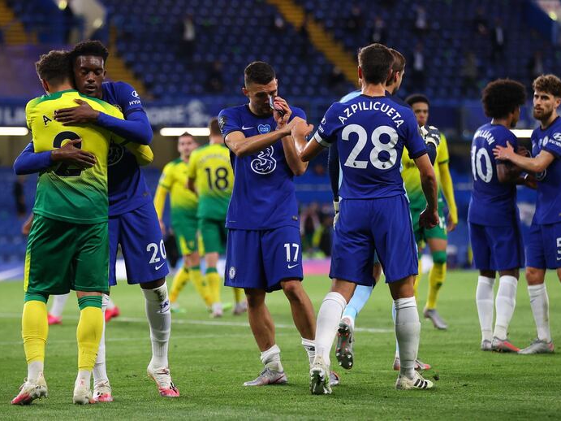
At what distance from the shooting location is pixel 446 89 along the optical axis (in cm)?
6584

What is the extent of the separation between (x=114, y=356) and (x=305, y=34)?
49.2 metres

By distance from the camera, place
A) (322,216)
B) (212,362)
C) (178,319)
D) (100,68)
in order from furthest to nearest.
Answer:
(322,216) → (178,319) → (212,362) → (100,68)

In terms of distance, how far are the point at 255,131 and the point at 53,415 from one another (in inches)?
137

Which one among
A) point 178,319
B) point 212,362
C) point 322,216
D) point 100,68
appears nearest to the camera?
point 100,68

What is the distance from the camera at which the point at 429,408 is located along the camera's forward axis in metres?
11.5

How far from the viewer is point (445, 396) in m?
12.5

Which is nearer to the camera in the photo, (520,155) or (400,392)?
(400,392)

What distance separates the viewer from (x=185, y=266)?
2820 centimetres

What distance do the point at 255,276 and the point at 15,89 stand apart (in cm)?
4263

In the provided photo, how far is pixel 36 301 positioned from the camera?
1222 cm

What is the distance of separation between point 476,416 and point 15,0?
5585cm

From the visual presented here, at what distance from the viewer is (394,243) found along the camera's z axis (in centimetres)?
1287

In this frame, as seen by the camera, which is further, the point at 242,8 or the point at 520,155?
the point at 242,8

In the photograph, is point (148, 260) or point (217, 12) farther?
point (217, 12)

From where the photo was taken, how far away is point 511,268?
18126 mm

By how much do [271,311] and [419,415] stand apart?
17249 mm

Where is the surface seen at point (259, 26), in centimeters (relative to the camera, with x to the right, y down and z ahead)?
(-68, -593, 6732)

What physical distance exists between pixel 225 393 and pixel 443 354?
181 inches

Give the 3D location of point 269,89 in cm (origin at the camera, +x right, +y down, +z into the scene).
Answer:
(-7, -81, 1395)

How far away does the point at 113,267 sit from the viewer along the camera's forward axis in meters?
13.5

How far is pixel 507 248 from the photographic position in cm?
1802

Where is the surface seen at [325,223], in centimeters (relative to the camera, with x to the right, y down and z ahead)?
(126, 38, 5905)
